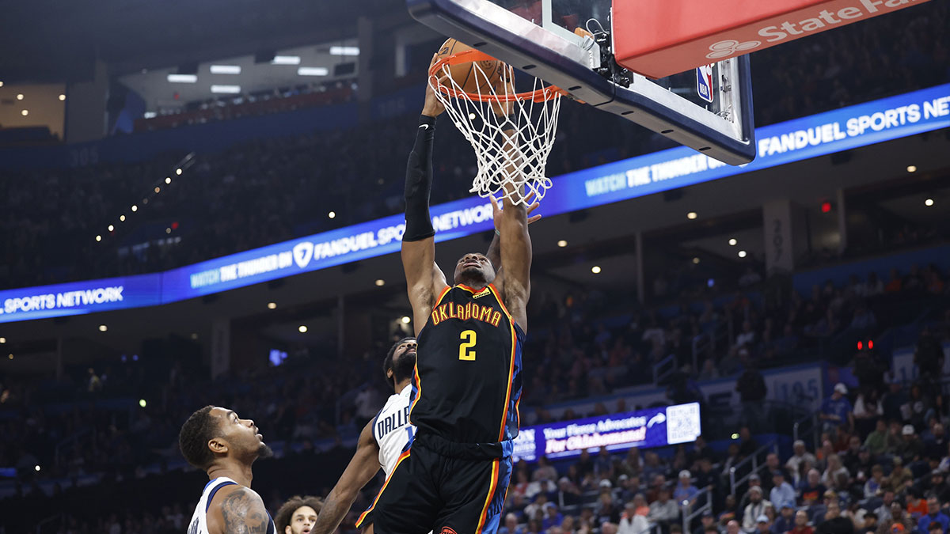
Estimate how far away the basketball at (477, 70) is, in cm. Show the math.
Opposite edges: (436, 53), (502, 85)
True size ≈ 33.9 cm
Apparent size = √((502 − 436)² + (85 − 53)²) = 73 px
Focal length ≈ 1080 px
Distance = focal length × true size / apparent size = 1080 × 33.9 / 73 = 501.5 cm
